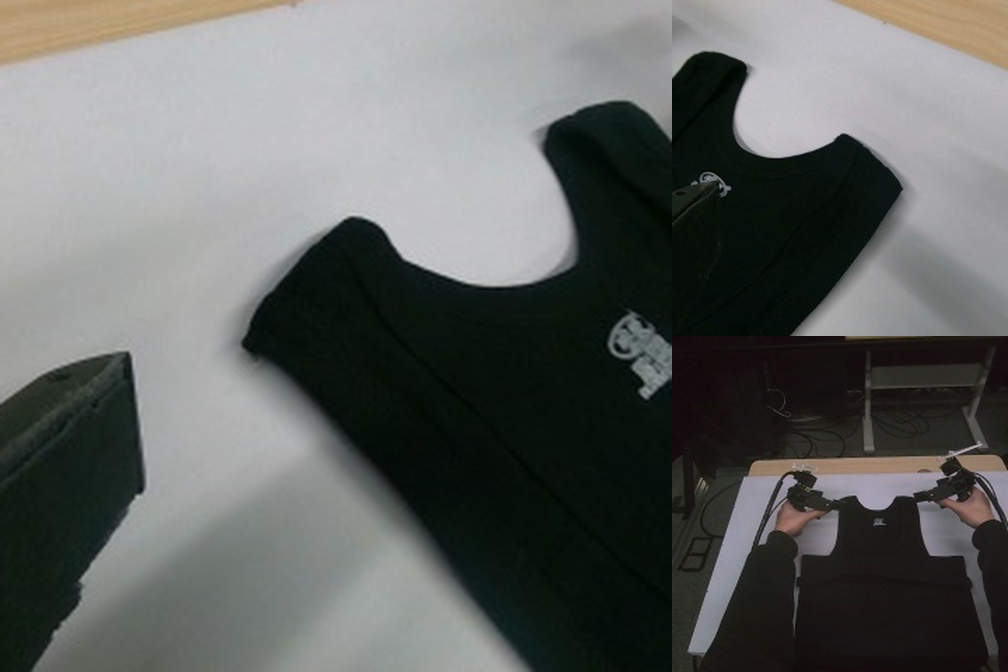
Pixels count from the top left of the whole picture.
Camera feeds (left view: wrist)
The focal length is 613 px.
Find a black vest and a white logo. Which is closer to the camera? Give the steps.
Black vest: at (574, 462), depth: about 16.7 cm
White logo: at (647, 350), depth: about 20.0 cm
Compare the depths: 16.7 < 20.0
Closer to the camera: black vest
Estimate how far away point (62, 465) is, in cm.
6.9
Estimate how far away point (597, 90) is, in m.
0.283
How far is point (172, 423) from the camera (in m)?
0.138
